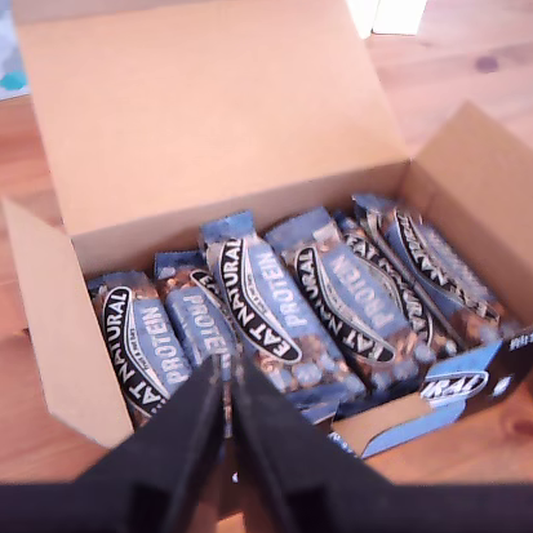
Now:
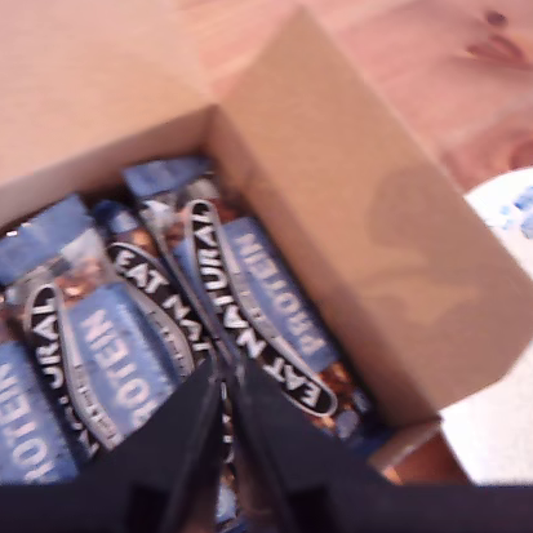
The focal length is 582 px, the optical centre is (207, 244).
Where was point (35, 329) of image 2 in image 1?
[300, 268]
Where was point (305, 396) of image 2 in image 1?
[477, 310]
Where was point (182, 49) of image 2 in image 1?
[390, 129]
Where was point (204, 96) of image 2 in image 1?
[404, 154]
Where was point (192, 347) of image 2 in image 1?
[397, 284]
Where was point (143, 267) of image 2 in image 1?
[363, 246]
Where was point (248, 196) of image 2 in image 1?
[429, 214]
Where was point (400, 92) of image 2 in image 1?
hidden
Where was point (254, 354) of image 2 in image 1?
[442, 283]
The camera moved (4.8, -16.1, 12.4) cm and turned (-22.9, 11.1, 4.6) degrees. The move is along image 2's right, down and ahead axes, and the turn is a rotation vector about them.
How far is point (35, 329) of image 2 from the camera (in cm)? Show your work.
Same point in image 1: (300, 268)
Lens distortion: small
Without the rotation = (300, 268) rotated by (22.9, -11.1, -4.6) degrees = (179, 23)
Shift in y = 23 − 329 = -306 px
Pixels from centre = 23 − 244 = -221 px
Depth = (focal length × move down − pixels from centre × move ahead) / shift = (582 × (-16.1) − (-221) × 12.4) / (-306) = (-9370.2 − (-2740.4)) / (-306) = -6629.8 / (-306) = 21.7 cm
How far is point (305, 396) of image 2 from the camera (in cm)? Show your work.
Same point in image 1: (477, 310)
Lens distortion: small
Without the rotation = (477, 310) rotated by (22.9, -11.1, -4.6) degrees = (352, 58)
Shift in y = 58 − 396 = -338 px
Pixels from centre = 58 − 244 = -186 px
Depth = (focal length × move down − pixels from centre × move ahead) / shift = (582 × (-16.1) − (-186) × 12.4) / (-338) = (-9370.2 − (-2306.4)) / (-338) = -7063.8 / (-338) = 20.9 cm
